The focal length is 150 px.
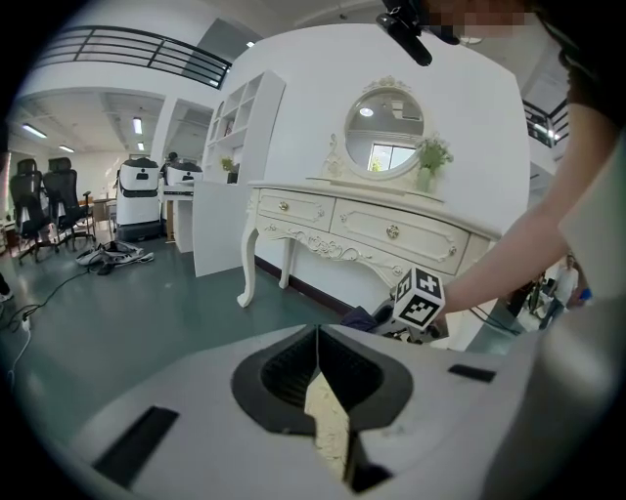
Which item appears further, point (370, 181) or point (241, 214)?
point (241, 214)

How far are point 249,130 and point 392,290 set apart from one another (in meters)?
1.445

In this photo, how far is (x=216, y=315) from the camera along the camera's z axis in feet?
2.436

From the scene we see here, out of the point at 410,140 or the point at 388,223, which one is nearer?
the point at 388,223

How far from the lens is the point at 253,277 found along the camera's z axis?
84.4cm

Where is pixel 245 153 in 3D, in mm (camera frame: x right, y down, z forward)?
(-556, -795, 1024)

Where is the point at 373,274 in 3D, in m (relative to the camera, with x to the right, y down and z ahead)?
(0.364, 0.153, 0.854)

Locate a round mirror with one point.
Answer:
(382,132)

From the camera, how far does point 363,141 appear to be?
73.6 cm

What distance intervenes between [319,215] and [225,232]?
0.976 metres

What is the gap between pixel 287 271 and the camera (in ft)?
3.722

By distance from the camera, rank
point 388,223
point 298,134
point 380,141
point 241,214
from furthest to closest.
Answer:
1. point 241,214
2. point 298,134
3. point 380,141
4. point 388,223

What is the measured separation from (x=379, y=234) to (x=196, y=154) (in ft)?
21.825

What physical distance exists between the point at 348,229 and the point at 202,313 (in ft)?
3.065

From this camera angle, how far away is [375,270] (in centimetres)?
41.2

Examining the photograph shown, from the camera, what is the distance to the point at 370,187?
65.5cm

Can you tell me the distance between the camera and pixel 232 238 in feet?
3.902

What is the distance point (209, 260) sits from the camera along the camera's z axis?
107.5 cm
